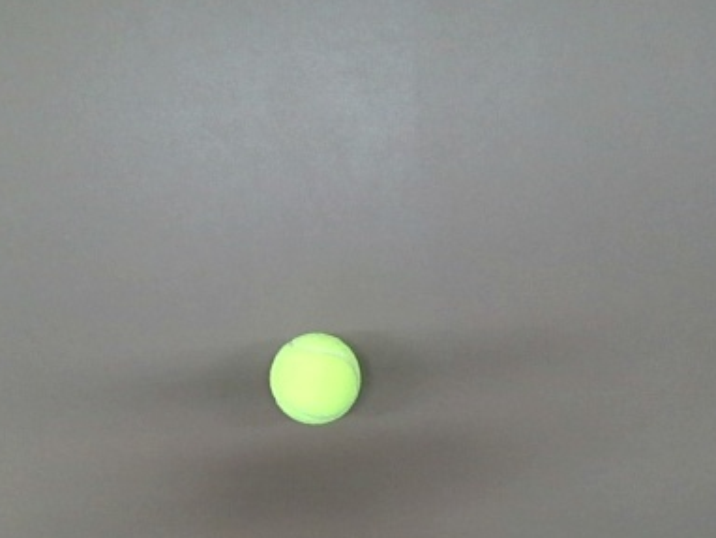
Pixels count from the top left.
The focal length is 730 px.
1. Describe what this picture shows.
A bright yellow-green tennis ball sits on a plain grey surface with soft shadows around it.
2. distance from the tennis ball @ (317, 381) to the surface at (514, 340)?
Taking depth into account, the tennis ball @ (317, 381) and the surface at (514, 340) are 17.0cm apart.
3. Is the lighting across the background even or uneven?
Uneven, with soft shadows
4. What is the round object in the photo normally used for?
Playing tennis
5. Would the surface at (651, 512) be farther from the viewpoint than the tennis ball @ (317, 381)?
Yes
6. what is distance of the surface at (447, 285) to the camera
The surface at (447, 285) lies at roughly 55.4cm from the camera.
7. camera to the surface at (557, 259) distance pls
The depth of the surface at (557, 259) is 55.5cm.
